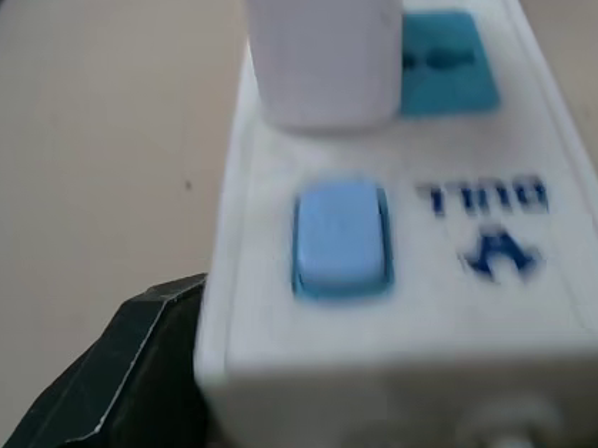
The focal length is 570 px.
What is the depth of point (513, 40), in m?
0.106
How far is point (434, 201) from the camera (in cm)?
8.0
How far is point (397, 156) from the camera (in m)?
0.087
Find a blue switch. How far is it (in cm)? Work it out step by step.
Pixel: (341, 238)
Edges: (293, 238), (387, 238)
Size in the image = 387 - 293 = 94 px
True size ≈ 1.3 cm
Depth = focal length · true size / size in the image = 570 · 1.3 / 94 = 7.9 cm
